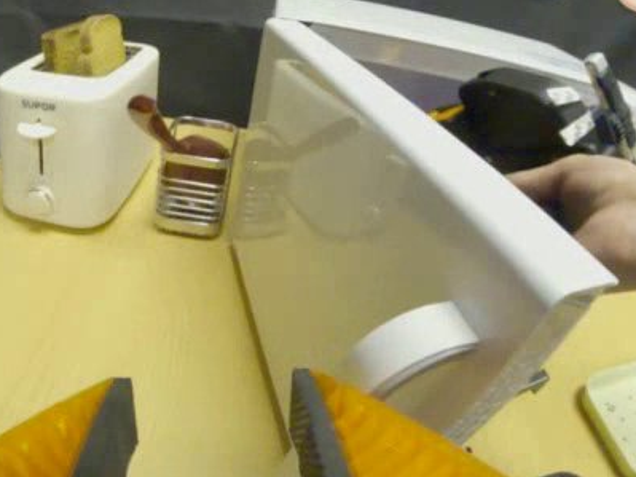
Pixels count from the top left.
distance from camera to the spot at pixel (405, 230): 7.9 inches.
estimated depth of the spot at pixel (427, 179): 7.3 inches.
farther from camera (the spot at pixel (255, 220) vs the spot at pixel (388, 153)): The spot at pixel (255, 220).
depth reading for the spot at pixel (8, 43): 26.2 inches.
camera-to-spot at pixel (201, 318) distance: 16.9 inches.
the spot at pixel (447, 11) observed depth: 34.0 inches.
